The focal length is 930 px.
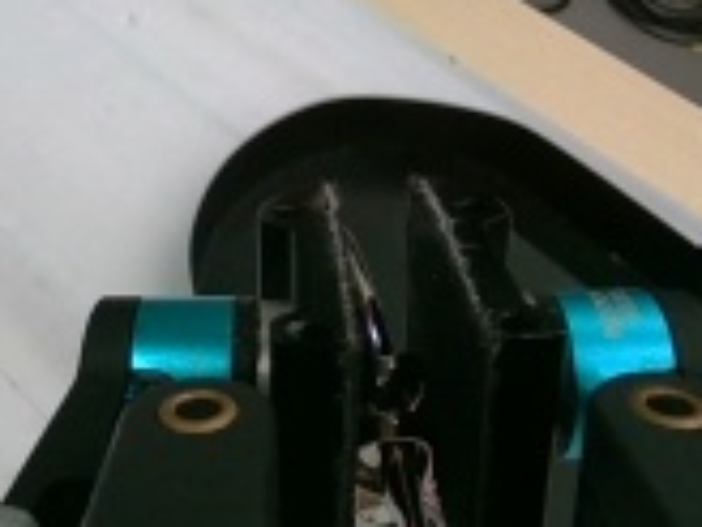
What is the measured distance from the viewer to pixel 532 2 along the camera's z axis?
1.536 meters

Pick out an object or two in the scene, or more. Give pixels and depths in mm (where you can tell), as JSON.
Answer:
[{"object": "tray", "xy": [263, 173], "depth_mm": 361}, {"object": "wires", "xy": [395, 507]}]

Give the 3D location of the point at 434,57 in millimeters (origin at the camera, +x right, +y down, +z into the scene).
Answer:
(37, -94, 425)

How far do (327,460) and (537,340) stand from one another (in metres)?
0.021

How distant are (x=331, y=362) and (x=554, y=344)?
0.062 feet

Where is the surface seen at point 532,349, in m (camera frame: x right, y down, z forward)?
(0.015, 0.007, 0.080)

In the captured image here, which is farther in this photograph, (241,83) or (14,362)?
(241,83)

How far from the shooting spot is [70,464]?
72 mm

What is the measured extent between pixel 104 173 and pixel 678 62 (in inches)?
51.71

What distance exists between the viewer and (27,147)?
0.370m

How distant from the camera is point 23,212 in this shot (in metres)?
0.351

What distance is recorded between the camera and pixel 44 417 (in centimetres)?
30.3

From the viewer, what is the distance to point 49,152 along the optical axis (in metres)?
0.370

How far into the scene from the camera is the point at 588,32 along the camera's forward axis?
1519 mm

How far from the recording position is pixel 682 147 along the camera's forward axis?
16.72 inches

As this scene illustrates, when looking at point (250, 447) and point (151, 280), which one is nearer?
point (250, 447)

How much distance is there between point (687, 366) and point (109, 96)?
0.347 metres
